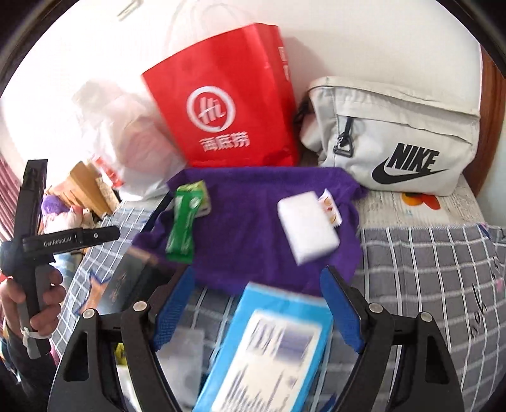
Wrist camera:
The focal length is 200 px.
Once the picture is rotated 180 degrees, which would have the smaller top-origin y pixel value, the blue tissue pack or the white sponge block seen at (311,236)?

the blue tissue pack

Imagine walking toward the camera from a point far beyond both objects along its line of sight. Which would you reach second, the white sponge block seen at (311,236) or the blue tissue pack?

the blue tissue pack

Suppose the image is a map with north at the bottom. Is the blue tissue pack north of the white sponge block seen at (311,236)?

yes

